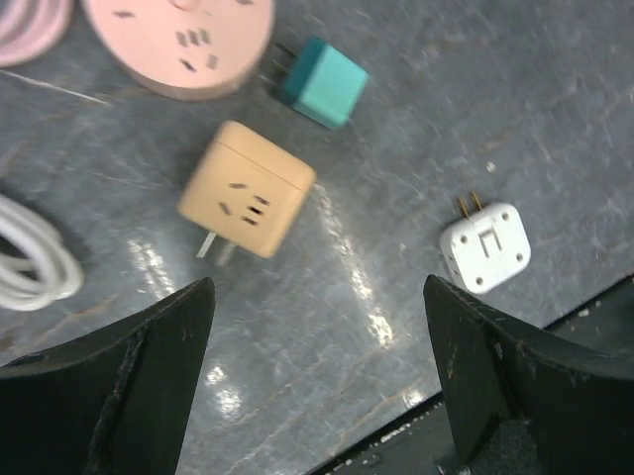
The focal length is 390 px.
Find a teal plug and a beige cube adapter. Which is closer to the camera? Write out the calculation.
Teal plug: at (322, 86), depth ≈ 24.1 cm
Beige cube adapter: at (248, 188), depth ≈ 20.5 cm
Comparison: 20.5 < 24.1
Closer to the camera: beige cube adapter
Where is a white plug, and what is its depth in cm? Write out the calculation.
Location: (485, 247)
Endpoints: (445, 257), (523, 228)
Size in the image = √((523 − 445)² + (257 − 228)²) = 83 px
True size ≈ 6.7 cm
Depth = focal length × true size / size in the image = 390 × 6.7 / 83 = 31.5 cm
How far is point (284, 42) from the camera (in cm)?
25.8
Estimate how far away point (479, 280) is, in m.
0.300
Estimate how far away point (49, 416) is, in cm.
6.0
